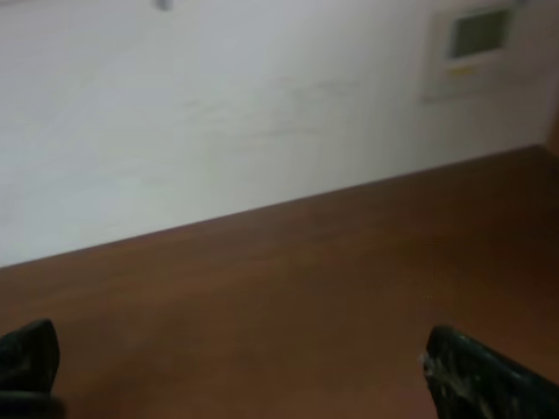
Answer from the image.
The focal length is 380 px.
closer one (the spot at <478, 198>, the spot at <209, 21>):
spot at <209, 21>
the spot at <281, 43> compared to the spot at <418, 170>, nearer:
spot at <281, 43>
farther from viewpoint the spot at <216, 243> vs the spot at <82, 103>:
spot at <216, 243>
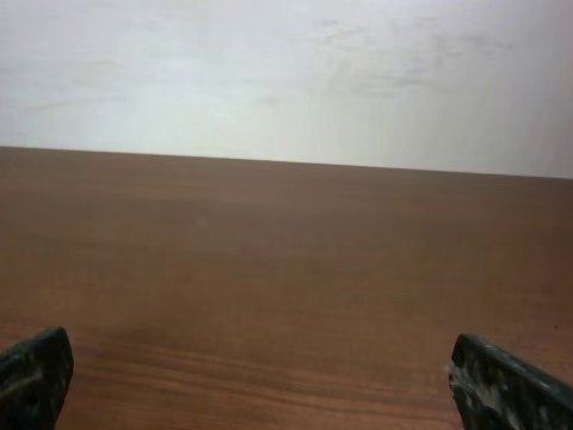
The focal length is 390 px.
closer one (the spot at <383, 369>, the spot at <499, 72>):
spot at <383, 369>
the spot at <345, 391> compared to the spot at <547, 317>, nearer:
spot at <345, 391>
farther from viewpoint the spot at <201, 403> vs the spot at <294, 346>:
spot at <294, 346>
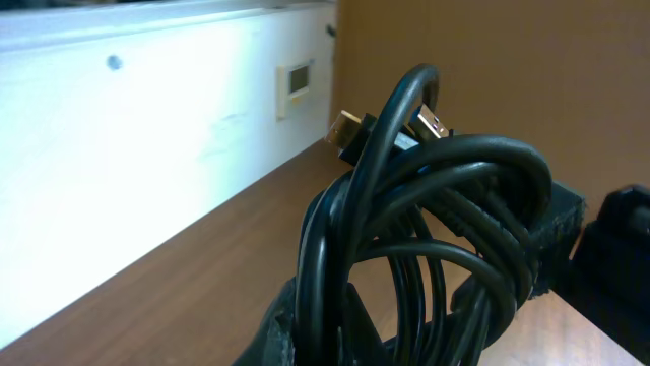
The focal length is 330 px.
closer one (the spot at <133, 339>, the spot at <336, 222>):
spot at <336, 222>
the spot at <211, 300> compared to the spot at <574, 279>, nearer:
spot at <574, 279>
